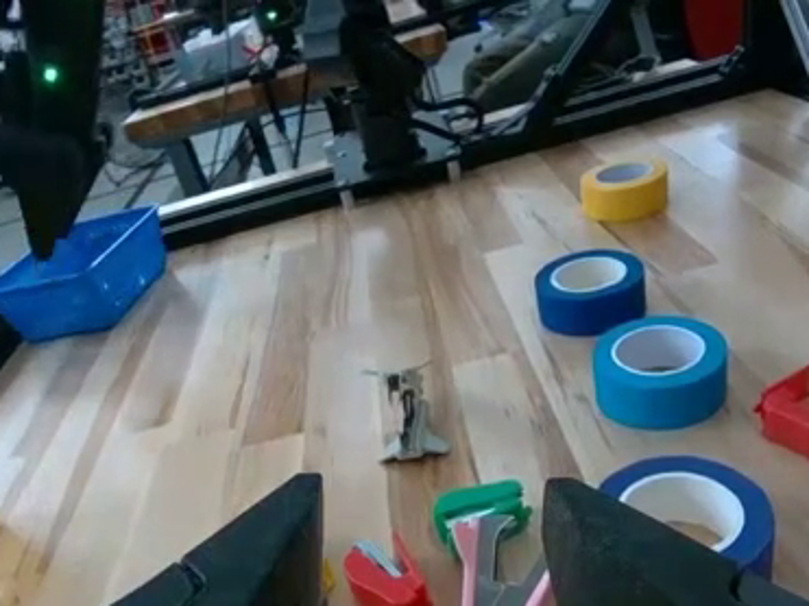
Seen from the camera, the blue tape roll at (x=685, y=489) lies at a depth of 26.6 centimeters.
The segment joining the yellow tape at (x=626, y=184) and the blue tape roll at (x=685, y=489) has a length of 31.1 centimeters.
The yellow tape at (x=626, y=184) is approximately 5.9 centimeters in width.
